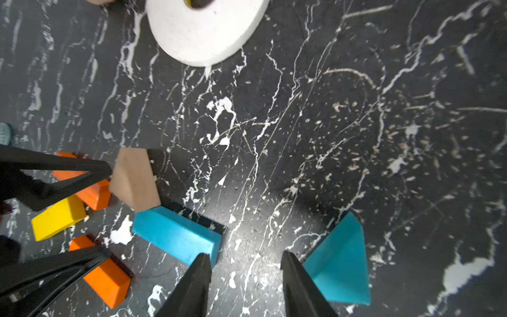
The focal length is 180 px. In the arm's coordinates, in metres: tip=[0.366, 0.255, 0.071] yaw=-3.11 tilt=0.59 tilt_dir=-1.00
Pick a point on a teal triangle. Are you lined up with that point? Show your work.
Teal triangle: at (340, 263)
Spot straight below the gripper: (268, 228)
Gap right in the image ≈ 0.048 m
Gap up in the image ≈ -0.005 m
Image right, in the arm's axes = (cos(yaw), sin(yaw)) = (cos(-3.11), sin(-3.11)) = (-1.000, -0.032)
Image up, in the arm's axes = (-sin(yaw), cos(yaw)) = (0.032, -1.000)
Move = gap right × image right + gap up × image up = 0.048 × (-1.000, -0.032) + (-0.005) × (0.032, -1.000) = (-0.048, 0.003) m
Goal = tip + move = (0.366, 0.255) + (-0.048, 0.003) = (0.318, 0.258) m
Distance to move = √((-0.048)² + 0.003²) = 0.048 m
Lined up (within 0.02 m)? 0.048 ≥ 0.02, so no
